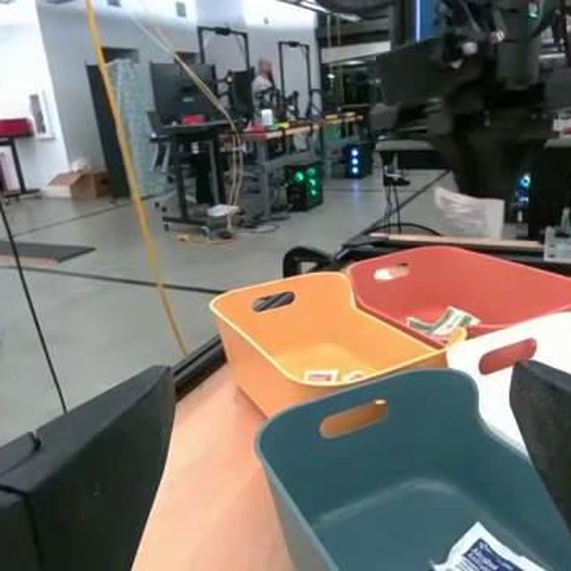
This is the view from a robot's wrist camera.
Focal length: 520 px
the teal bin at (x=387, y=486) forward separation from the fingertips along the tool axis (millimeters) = 177
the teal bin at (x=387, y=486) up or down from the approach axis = down
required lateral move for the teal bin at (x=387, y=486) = right
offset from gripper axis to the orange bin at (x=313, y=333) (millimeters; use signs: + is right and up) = 11, -172
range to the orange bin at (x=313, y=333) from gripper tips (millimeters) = 434
